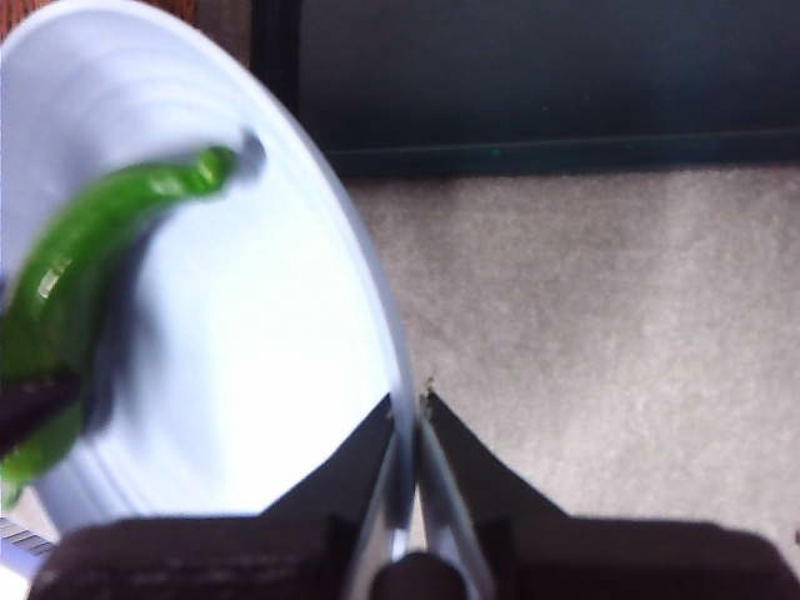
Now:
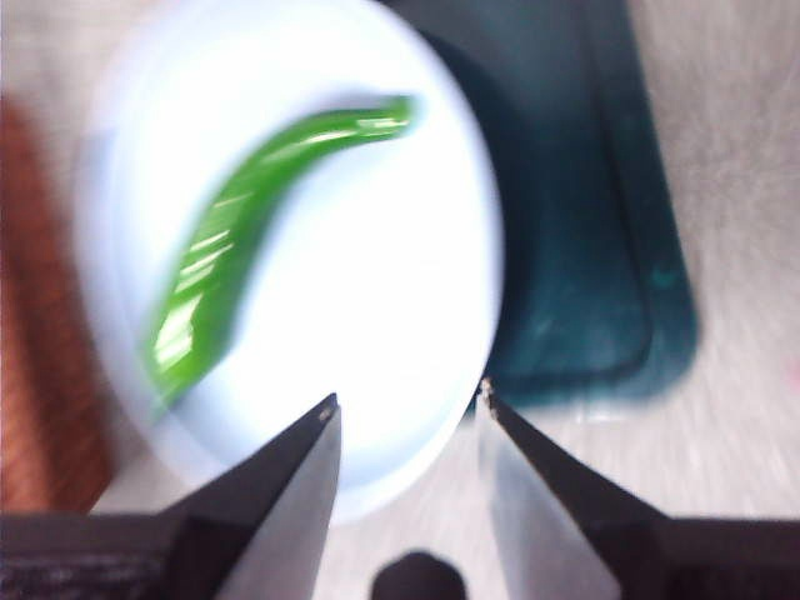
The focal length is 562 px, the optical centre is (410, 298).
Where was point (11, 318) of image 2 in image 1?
out of view
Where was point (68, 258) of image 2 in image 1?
out of view
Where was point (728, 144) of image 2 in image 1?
out of view
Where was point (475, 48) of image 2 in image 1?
out of view
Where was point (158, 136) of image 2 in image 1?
out of view
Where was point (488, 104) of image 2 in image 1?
out of view
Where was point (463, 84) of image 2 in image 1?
out of view
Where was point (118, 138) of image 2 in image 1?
out of view
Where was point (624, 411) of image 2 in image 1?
out of view
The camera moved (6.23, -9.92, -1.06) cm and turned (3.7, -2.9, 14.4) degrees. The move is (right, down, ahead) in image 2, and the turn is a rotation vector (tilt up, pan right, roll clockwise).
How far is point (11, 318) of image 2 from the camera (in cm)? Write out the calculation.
In image 1: out of view, so can't triangulate
Estimated depth ≈ 27.1 cm
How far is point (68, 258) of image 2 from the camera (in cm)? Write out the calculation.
In image 1: out of view, so can't triangulate
Estimated depth ≈ 32.1 cm
